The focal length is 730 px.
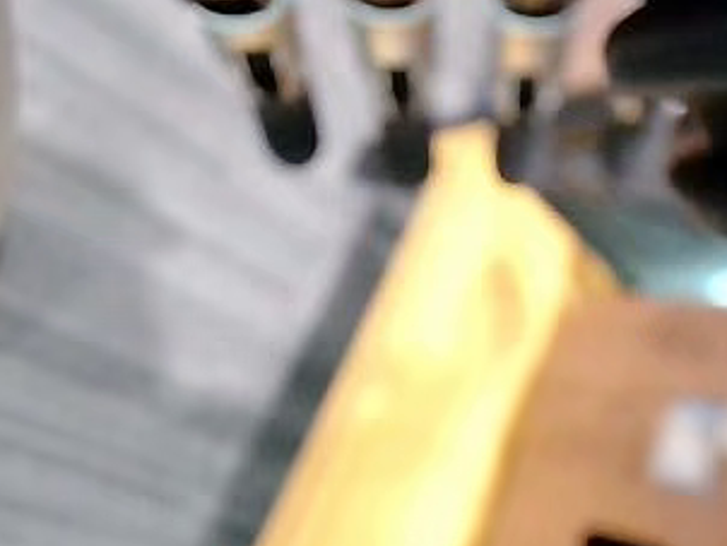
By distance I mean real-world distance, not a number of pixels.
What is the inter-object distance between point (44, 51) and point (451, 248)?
0.339 m

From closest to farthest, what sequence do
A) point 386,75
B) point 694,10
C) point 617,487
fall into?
point 694,10 < point 386,75 < point 617,487

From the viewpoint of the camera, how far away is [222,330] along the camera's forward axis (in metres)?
0.667

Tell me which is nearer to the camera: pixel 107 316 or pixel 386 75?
pixel 386 75

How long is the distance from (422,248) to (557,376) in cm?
15.8

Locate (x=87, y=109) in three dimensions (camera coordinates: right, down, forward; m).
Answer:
(-0.213, -0.126, 0.604)

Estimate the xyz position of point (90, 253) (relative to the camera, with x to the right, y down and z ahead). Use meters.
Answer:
(-0.213, -0.014, 0.602)

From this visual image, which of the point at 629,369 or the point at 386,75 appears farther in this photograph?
the point at 629,369

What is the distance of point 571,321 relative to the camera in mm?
613

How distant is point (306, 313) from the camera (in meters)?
0.718

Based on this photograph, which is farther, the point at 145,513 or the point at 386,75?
the point at 145,513

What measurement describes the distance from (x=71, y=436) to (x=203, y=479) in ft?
0.397

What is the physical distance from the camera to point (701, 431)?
0.486 meters

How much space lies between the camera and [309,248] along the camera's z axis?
72.2 cm

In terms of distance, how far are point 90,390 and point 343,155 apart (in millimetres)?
325

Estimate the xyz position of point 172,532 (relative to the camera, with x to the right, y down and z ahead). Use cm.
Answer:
(-16.4, 22.5, 63.4)

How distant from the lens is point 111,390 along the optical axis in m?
0.608

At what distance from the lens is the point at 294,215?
2.339ft

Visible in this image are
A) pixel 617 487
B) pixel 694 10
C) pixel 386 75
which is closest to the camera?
pixel 694 10

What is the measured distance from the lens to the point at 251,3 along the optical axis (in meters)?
0.122

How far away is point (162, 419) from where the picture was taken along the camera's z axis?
0.633 metres

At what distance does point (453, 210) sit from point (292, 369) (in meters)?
0.241

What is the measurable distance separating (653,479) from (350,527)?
21.7 centimetres
